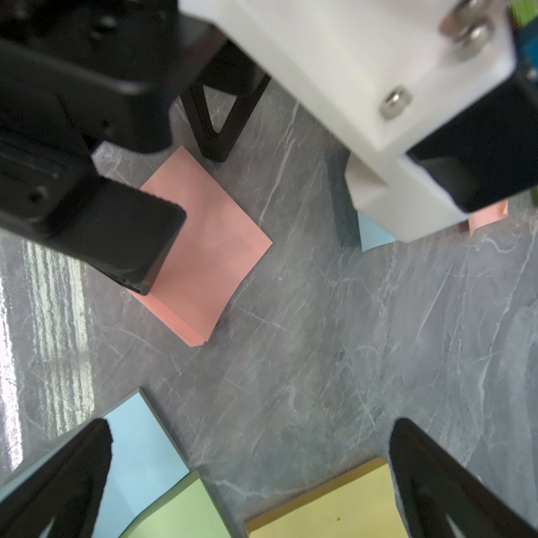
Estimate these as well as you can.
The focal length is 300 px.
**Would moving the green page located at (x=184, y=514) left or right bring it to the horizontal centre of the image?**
right

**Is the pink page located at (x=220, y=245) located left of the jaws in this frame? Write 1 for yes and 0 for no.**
1

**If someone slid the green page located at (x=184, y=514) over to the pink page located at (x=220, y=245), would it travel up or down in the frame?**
up

